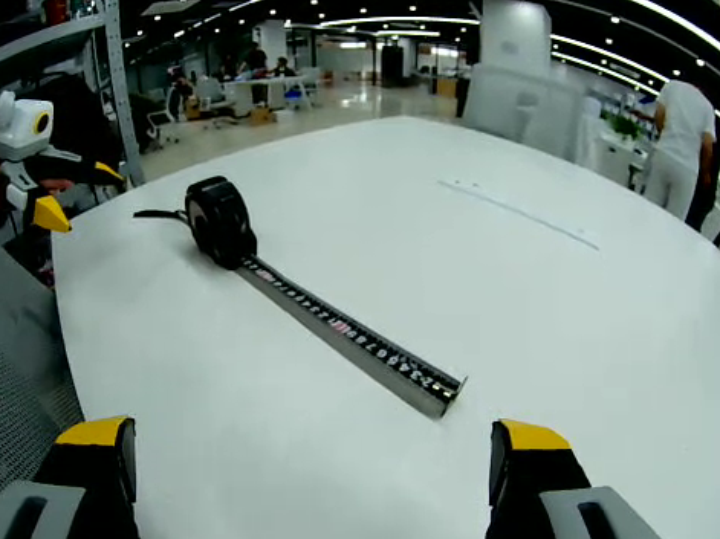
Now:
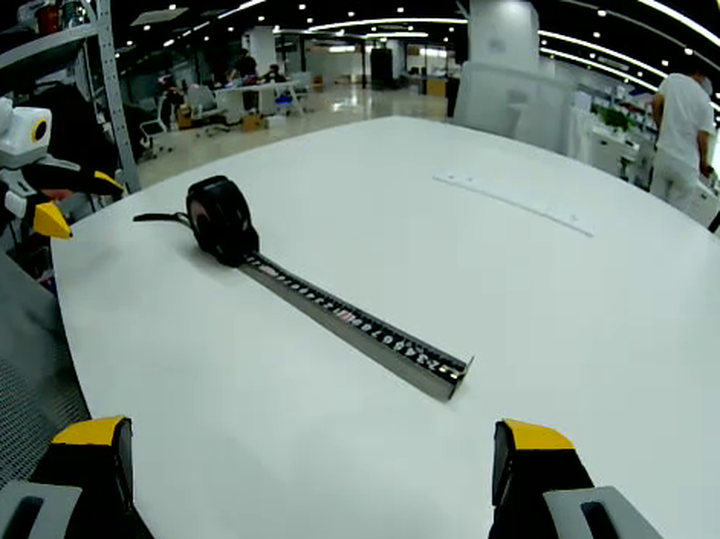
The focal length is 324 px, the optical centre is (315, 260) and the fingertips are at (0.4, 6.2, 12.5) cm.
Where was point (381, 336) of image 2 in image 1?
[375, 350]
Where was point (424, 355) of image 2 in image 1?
[418, 371]
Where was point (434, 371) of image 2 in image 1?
[427, 389]
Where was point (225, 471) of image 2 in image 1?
[215, 476]
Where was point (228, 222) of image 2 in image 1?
[226, 225]
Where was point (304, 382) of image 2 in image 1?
[296, 393]
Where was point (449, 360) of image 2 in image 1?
[443, 378]
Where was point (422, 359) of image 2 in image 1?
[416, 375]
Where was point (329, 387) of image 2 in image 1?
[320, 399]
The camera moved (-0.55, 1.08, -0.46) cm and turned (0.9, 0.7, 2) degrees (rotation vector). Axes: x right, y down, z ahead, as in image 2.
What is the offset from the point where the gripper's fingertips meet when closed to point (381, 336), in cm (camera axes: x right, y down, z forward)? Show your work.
Match in image 1: (375, 350)
Lens distortion: small
Corrected for the turn = (375, 350) rotated by (-0.9, -0.7, -2) degrees = (374, 353)
Disparity in y = 353 − 336 = 17 px
Pixels from centre = 353 − 260 = 93 px
Depth = (focal length × move down − pixels from centre × move ahead) / disparity = (324 × 1.08 − 93 × (-0.46)) / 17 = (349.92 − (-42.78)) / 17 = 392.7 / 17 = 23.1 cm
Right of the camera ≈ 4.9 cm
Down from the camera ≈ 5.6 cm
From the fingertips = (right, down, depth) − fingertips = (4.9, 5.6, 23.1) − (0.4, 6.2, 12.5) = (4.5, -0.6, 10.6) cm
Is that point where the fingertips would close? no
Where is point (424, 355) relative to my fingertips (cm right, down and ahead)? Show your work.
Match in image 1: (418, 371)
Lens distortion: too large to triangulate
Depth ≈ 21.0 cm
Right of the camera ≈ 7.6 cm
Down from the camera ≈ 6.6 cm
From the fingertips = (right, down, depth) − fingertips = (7.6, 6.6, 21.0) − (0.4, 6.2, 12.5) = (7.2, 0.4, 8.5) cm
Is that point where the fingertips would close? no
